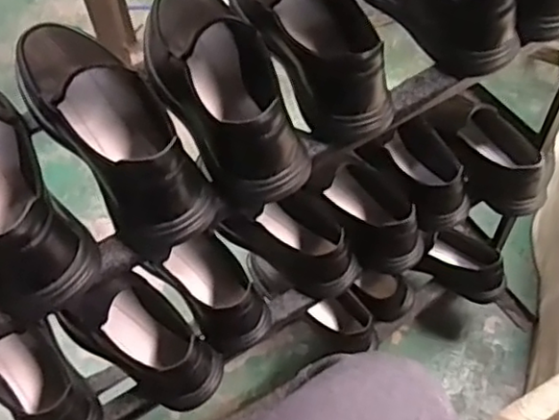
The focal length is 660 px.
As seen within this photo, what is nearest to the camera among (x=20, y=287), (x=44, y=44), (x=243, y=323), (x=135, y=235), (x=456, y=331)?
(x=20, y=287)

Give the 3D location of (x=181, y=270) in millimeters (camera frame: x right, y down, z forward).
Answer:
(-125, 76, 850)

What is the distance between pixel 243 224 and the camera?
83.8cm

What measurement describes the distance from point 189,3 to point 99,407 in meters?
0.460

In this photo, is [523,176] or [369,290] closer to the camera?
[523,176]

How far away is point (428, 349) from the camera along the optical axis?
124.6 centimetres

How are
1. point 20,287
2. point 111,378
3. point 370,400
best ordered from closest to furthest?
1. point 370,400
2. point 20,287
3. point 111,378

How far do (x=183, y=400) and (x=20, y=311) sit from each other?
11.74 inches

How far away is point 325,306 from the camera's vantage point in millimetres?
1123

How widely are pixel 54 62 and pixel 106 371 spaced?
655 millimetres

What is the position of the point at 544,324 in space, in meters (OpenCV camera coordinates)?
(0.459, 0.198, 1.142)

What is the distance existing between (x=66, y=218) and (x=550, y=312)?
2.809ft

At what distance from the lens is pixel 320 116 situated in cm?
59.0

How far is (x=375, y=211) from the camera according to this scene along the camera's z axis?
0.892 metres

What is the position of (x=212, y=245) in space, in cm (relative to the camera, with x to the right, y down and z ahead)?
(-8.9, 4.7, 89.6)

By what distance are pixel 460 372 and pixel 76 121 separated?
2.795ft

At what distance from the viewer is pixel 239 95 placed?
61.9 centimetres

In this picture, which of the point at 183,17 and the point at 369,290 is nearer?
the point at 183,17

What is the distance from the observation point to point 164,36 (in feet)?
2.026

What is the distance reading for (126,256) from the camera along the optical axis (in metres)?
0.552

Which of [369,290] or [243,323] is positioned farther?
[369,290]

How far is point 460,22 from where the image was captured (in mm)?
609

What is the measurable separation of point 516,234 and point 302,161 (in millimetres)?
873
